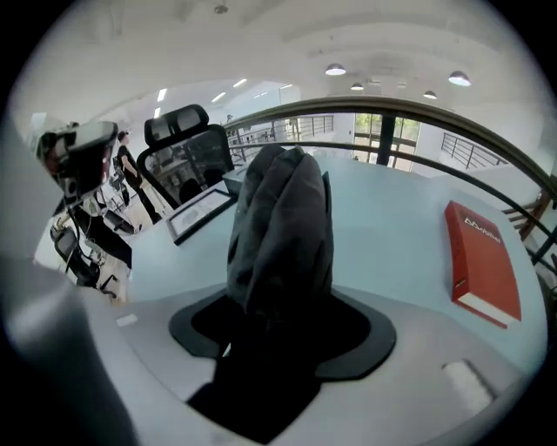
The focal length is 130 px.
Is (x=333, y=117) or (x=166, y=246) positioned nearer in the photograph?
(x=166, y=246)

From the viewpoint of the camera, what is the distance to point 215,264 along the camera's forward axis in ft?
0.70

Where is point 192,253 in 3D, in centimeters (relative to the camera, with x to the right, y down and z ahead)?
(-18.6, 7.1, 24.0)

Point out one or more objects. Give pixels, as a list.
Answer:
- folded umbrella (284, 217)

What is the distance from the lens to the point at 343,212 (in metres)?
0.26

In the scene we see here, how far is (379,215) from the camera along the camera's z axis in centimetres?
23.8

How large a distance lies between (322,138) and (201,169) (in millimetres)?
6378

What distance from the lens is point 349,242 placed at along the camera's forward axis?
0.20 meters

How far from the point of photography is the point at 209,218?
1.044ft

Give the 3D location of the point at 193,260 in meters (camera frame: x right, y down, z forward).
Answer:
(-0.173, 0.082, 0.224)

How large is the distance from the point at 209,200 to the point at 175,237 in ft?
0.52

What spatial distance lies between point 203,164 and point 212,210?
1.665ft

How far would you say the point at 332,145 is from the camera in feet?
2.07

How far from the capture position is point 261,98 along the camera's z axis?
12.746ft

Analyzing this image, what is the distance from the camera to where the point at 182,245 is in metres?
0.26

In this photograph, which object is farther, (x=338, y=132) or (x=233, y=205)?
(x=338, y=132)

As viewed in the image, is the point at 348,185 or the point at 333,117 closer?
the point at 348,185

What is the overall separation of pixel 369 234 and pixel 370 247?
30mm
